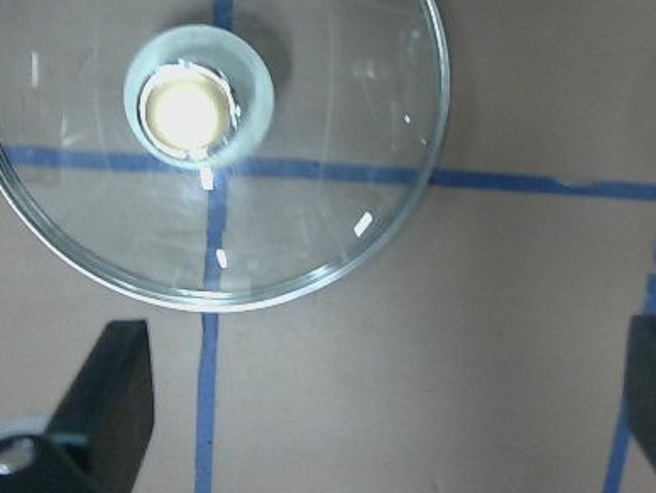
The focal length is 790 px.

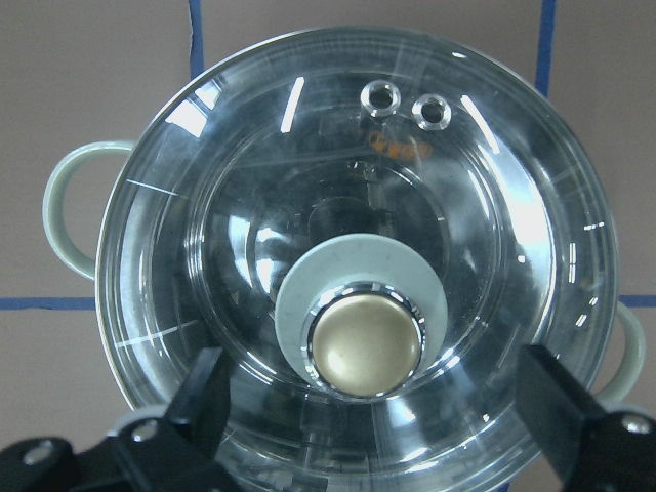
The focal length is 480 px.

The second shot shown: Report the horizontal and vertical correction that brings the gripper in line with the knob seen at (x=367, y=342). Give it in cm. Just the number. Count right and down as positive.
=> (-0.1, -0.5)
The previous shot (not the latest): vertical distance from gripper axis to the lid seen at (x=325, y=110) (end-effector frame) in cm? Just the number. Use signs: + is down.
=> -0.9
